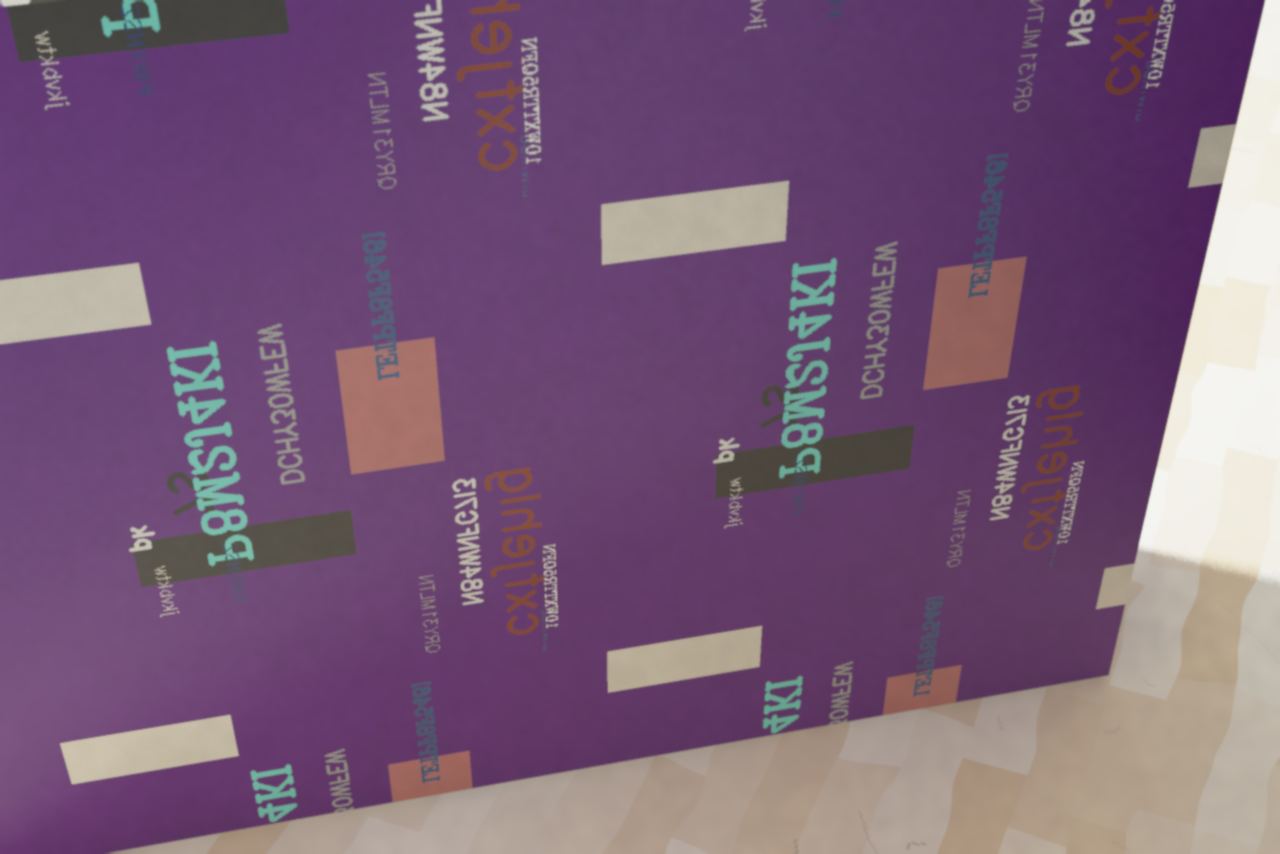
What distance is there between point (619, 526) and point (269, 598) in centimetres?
7.6

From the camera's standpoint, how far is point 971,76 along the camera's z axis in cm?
36.2

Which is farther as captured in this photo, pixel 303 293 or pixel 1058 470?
pixel 1058 470

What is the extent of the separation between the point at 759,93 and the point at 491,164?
51mm

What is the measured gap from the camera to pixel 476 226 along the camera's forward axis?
35.8 centimetres

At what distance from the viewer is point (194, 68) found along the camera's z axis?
12.79 inches

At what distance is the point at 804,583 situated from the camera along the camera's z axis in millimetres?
440

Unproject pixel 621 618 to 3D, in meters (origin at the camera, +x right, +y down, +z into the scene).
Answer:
(-0.004, 0.043, 0.434)

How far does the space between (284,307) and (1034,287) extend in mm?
153

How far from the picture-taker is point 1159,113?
0.377m

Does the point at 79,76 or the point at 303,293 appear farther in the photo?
the point at 303,293

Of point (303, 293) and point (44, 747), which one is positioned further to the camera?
point (44, 747)

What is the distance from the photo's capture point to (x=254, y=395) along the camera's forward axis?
0.371 metres

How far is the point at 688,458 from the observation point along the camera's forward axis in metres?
0.407

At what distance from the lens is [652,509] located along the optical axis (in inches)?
16.31

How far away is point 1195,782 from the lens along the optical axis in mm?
462

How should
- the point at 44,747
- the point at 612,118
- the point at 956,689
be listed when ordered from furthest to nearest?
the point at 956,689 → the point at 44,747 → the point at 612,118

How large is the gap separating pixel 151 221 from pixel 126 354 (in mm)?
30

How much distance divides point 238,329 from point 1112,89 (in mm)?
173

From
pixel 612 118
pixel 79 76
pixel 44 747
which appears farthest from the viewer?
pixel 44 747

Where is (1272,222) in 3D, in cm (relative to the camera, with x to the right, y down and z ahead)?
(21.1, -6.8, 64.4)

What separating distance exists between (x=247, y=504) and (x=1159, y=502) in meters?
0.270

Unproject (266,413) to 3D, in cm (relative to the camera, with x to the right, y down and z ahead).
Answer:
(-7.3, -0.3, 37.4)
